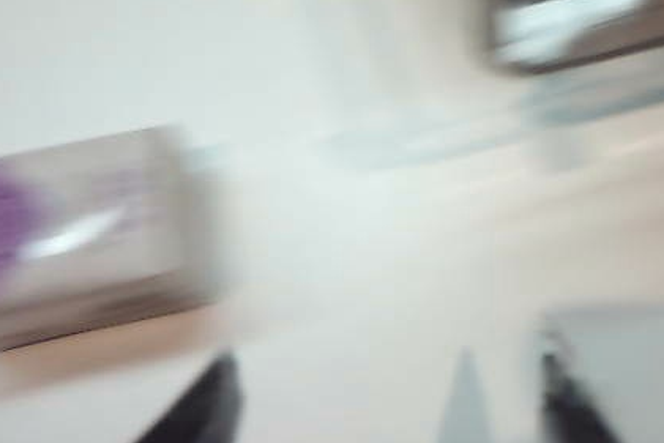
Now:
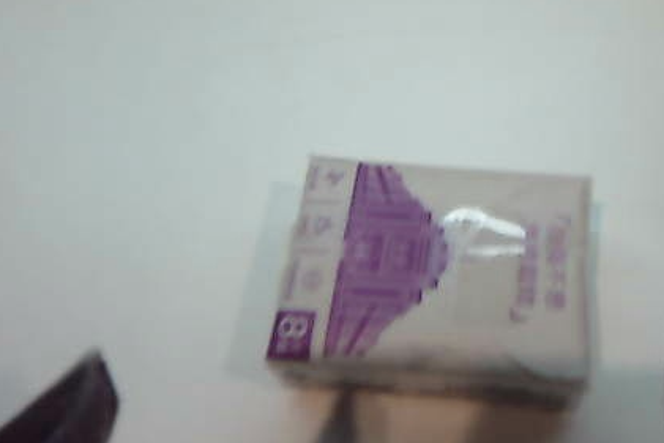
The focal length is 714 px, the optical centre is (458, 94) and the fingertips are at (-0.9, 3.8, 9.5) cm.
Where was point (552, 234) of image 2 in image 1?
[115, 178]
